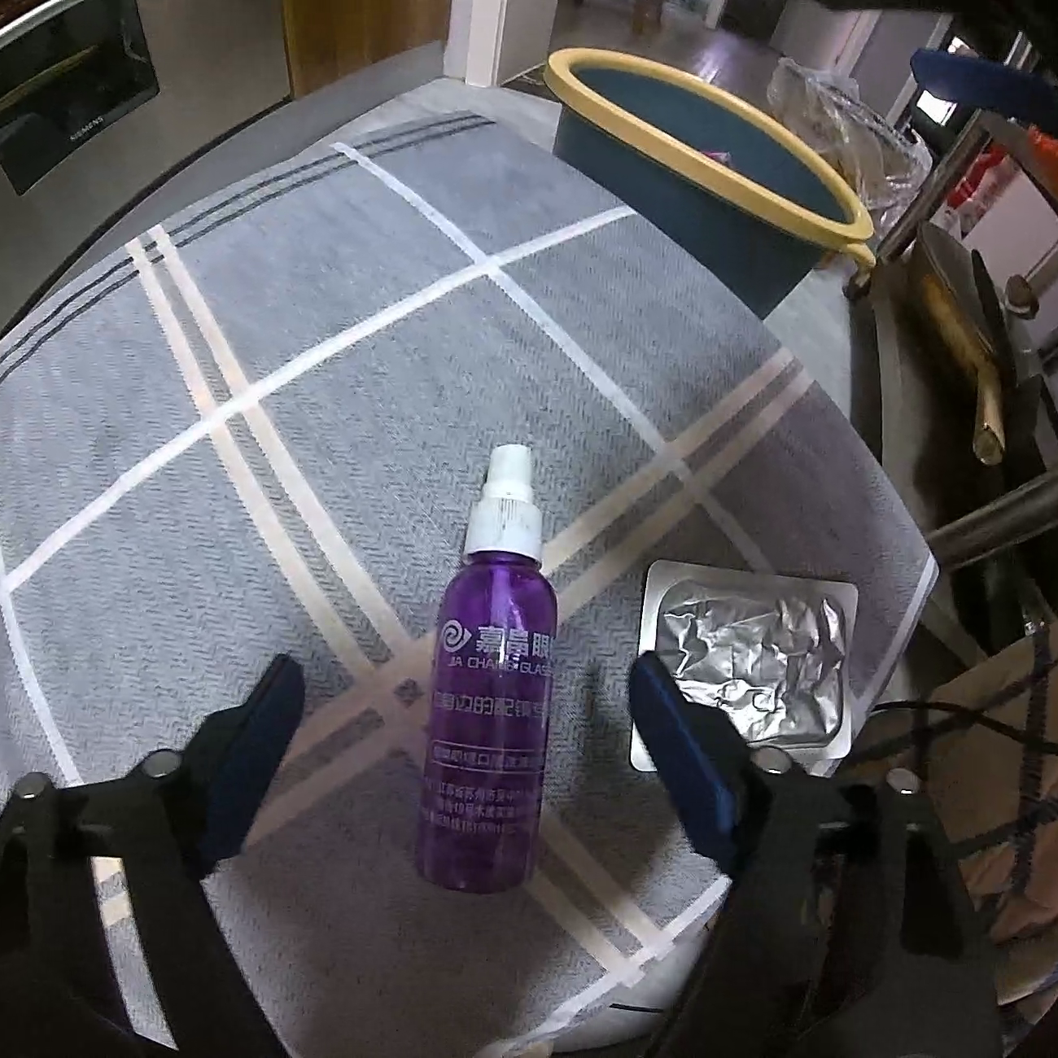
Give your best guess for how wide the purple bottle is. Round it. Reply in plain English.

Maybe 3cm.

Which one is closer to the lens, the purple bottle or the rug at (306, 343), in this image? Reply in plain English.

The purple bottle is in front.

